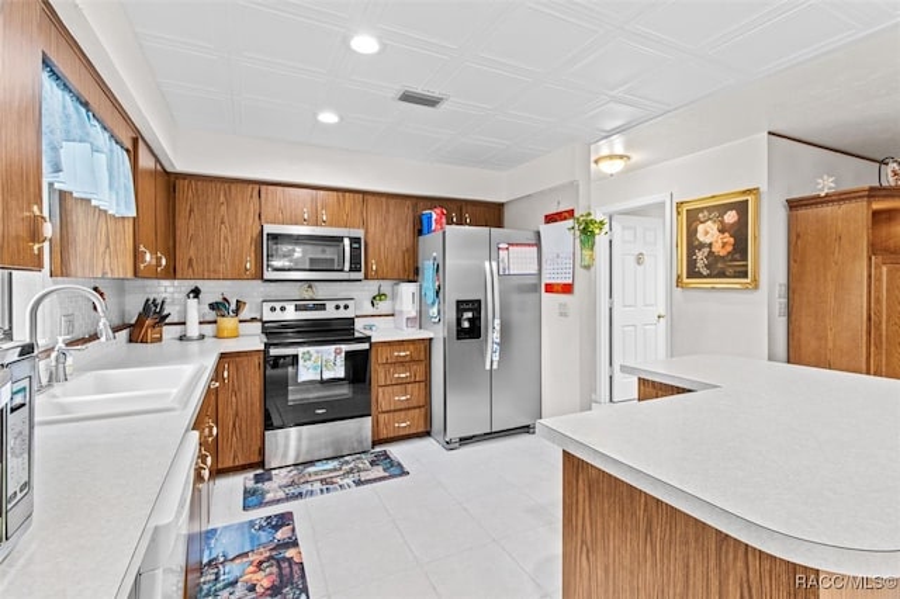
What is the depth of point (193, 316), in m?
3.252
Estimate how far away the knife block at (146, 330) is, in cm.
294.5
